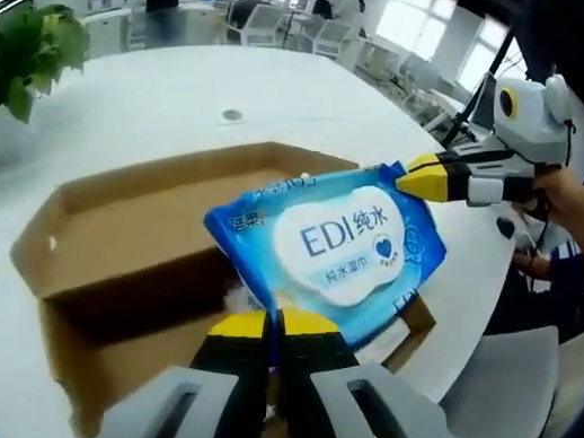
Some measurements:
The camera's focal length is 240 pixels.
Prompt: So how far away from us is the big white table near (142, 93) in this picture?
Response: about 40.7 centimeters

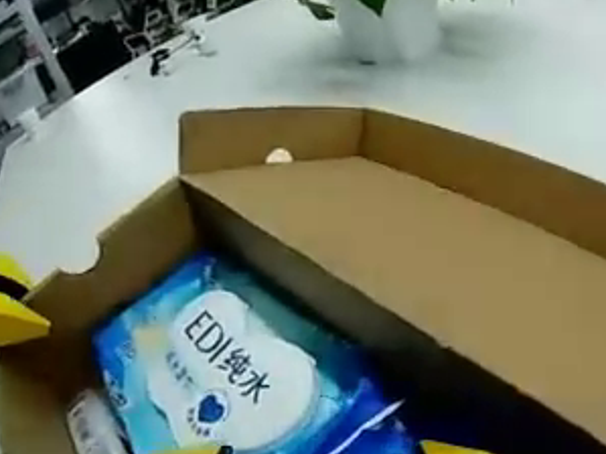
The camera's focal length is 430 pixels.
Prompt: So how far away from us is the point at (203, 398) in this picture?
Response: about 18.6 centimeters

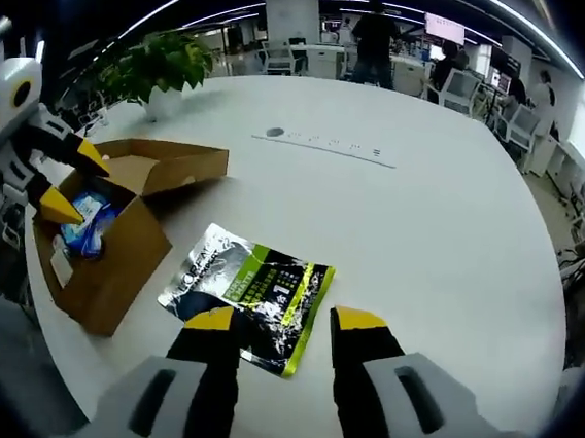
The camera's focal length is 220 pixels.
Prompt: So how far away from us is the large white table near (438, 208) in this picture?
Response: about 27.7 centimeters

